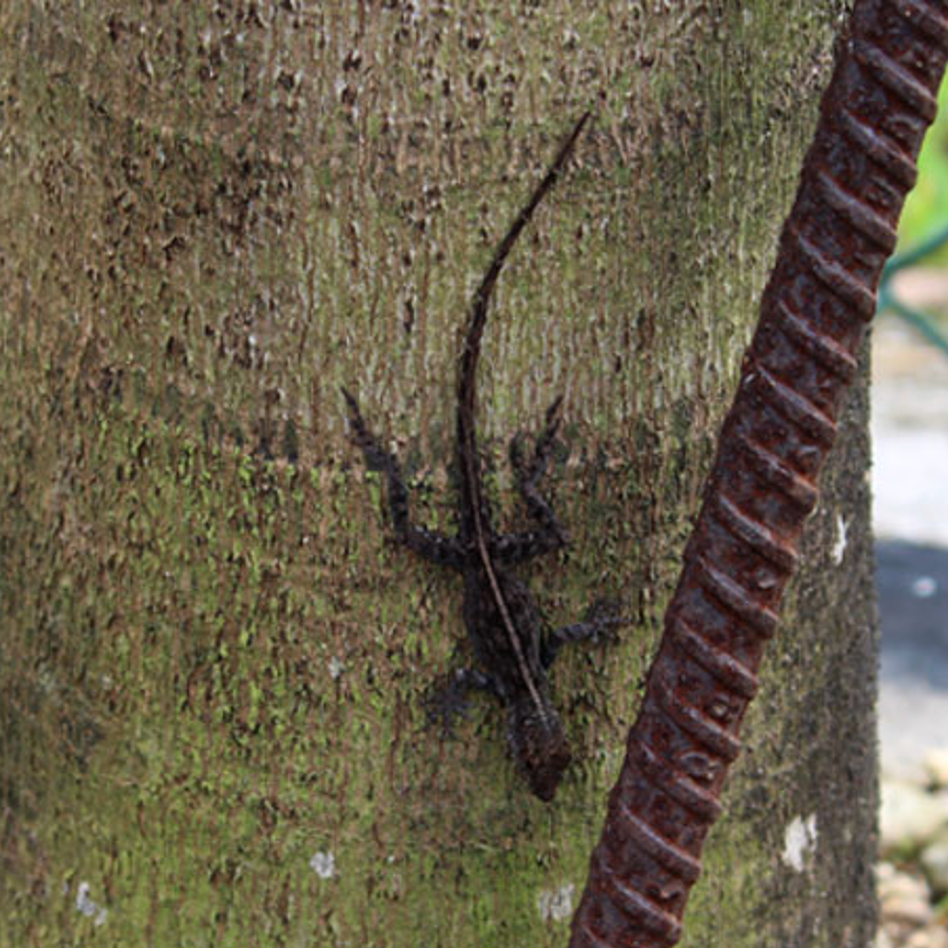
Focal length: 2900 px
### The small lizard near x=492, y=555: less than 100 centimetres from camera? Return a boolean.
true

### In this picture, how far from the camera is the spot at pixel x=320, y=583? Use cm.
65.6 centimetres

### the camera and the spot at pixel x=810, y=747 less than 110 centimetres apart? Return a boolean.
true

